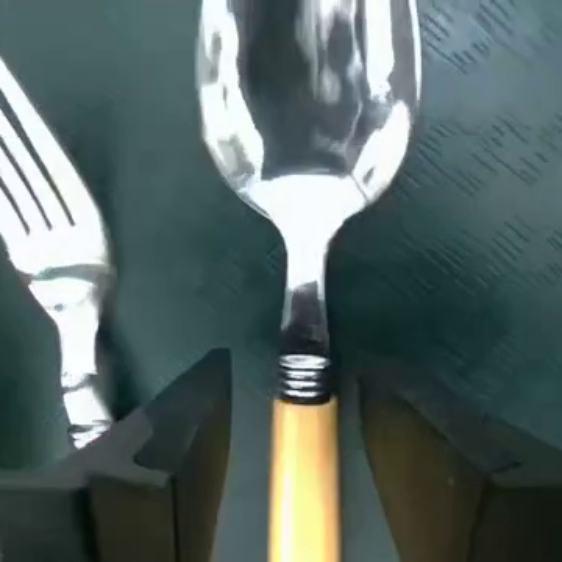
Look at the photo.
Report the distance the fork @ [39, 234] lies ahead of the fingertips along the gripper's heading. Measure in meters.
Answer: 0.025 m
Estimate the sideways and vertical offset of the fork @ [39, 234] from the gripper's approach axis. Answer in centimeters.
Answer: Left by 6.2 cm, up by 2.4 cm
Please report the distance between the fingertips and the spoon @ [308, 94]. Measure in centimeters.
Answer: 5.6 cm
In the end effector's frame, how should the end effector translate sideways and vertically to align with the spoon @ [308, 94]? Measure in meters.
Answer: Right by 0.001 m, up by 0.056 m
